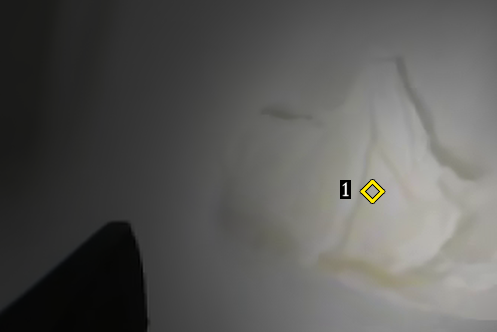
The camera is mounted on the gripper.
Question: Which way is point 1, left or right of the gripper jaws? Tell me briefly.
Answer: Point 1 is positioned to the gripper's right.

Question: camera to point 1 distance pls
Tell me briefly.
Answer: The z-distance from the camera to point 1 is 165 millimeters.

